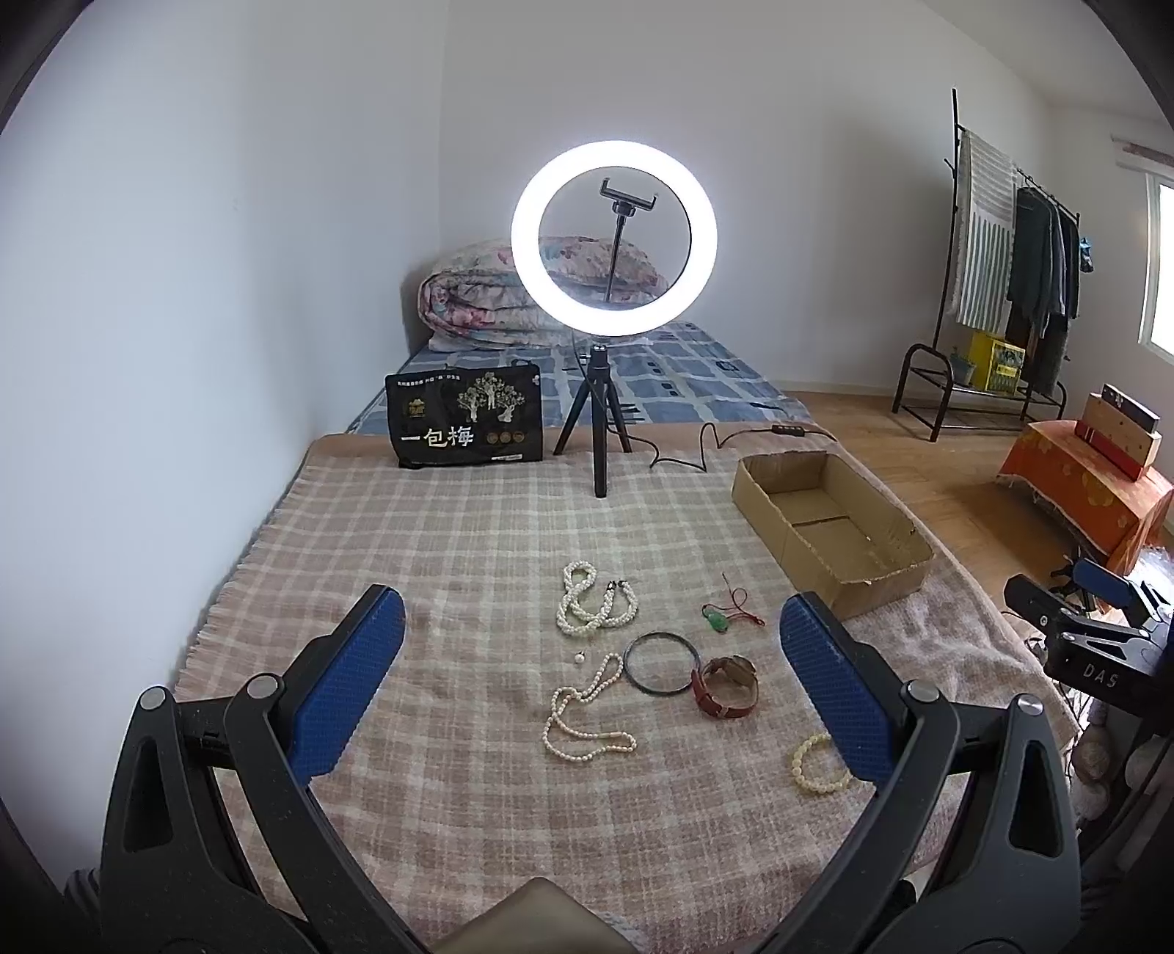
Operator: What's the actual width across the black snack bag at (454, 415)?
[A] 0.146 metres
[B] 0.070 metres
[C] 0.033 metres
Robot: [A]
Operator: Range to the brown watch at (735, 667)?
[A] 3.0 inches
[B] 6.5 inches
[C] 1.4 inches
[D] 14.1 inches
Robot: [D]
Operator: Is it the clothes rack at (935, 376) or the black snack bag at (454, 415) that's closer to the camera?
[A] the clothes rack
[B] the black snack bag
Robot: [B]
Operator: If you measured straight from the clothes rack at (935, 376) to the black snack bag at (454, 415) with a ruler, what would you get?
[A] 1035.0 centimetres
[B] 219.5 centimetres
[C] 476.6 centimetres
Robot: [B]
